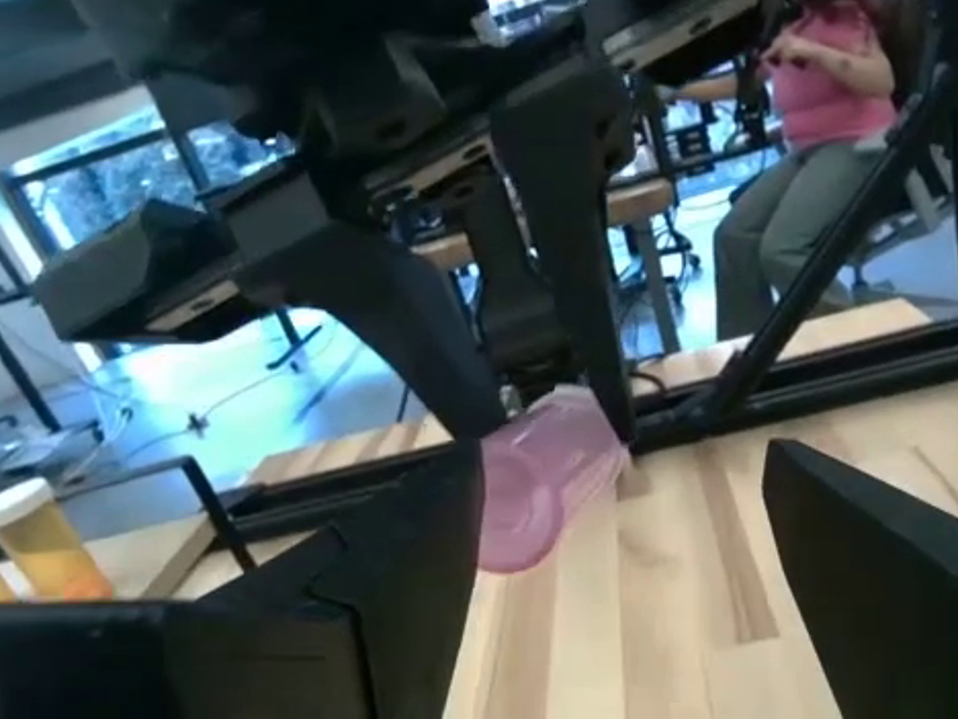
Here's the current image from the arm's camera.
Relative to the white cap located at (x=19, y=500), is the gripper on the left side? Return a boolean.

false

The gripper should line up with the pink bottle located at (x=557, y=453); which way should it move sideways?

left

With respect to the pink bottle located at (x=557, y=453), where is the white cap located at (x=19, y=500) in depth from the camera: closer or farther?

farther

